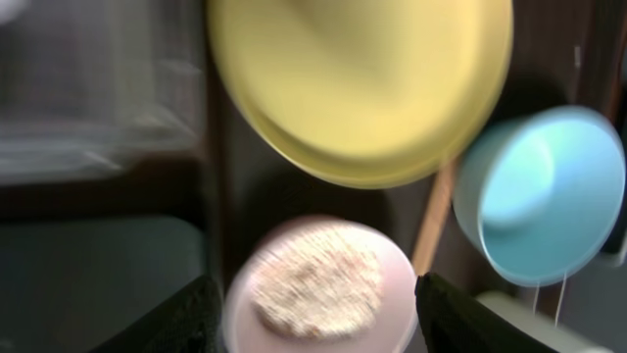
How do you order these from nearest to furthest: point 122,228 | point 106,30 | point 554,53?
point 106,30 < point 122,228 < point 554,53

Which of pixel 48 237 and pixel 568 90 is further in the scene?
pixel 568 90

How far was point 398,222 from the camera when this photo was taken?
0.242m

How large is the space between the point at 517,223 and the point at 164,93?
0.280 meters

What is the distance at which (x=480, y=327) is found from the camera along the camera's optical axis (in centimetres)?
6.2

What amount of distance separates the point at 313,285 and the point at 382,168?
0.316ft

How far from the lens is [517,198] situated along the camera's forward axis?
261 mm

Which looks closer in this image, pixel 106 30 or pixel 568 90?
pixel 106 30

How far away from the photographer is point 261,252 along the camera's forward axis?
8.75 inches

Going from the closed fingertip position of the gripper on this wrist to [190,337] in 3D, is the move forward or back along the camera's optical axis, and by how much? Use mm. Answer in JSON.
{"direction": "back", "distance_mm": 19}

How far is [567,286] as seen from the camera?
302 millimetres

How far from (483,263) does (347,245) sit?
129 mm

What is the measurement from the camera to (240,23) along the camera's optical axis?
17.8 cm

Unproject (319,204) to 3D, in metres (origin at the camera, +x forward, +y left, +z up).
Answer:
(0.224, -0.003, -0.019)

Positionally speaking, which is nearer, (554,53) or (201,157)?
(201,157)

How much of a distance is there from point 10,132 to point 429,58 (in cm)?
25.2

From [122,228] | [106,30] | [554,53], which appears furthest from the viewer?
[554,53]

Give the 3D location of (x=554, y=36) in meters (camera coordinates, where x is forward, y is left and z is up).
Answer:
(0.237, -0.180, 0.106)

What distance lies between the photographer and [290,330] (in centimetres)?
23.2

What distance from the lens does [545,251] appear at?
9.45 inches

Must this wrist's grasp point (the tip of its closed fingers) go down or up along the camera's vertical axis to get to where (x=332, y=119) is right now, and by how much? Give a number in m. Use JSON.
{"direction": "up", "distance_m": 0.072}

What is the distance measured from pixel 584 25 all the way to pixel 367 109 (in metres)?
0.185

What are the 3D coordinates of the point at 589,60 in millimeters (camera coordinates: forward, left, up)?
(248, -215, 92)

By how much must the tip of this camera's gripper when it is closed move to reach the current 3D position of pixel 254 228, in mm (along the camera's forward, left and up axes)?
(121, 41, -2)

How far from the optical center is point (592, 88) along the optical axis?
0.836 ft

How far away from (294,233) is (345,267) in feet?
0.150

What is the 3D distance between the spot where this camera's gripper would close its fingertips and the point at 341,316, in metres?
0.154
